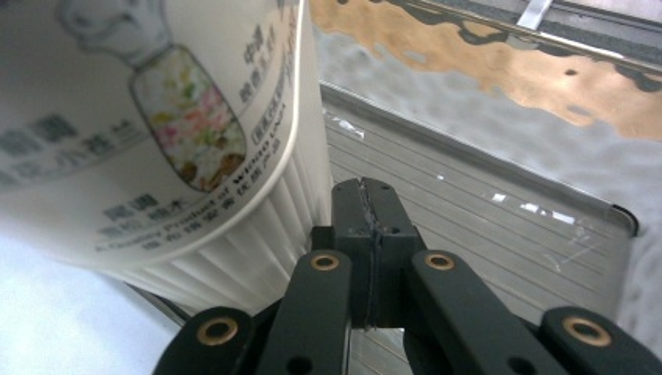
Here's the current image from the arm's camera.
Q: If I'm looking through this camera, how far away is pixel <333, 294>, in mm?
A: Approximately 62mm.
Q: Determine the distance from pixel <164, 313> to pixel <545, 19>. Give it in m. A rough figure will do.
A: Approximately 1.49m.
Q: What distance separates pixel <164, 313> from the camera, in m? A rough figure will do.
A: Approximately 0.16m.
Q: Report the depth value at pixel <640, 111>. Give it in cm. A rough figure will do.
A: Approximately 13cm.
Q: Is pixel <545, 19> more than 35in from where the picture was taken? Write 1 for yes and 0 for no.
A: 1
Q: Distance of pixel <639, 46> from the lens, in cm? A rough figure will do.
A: Approximately 110cm.
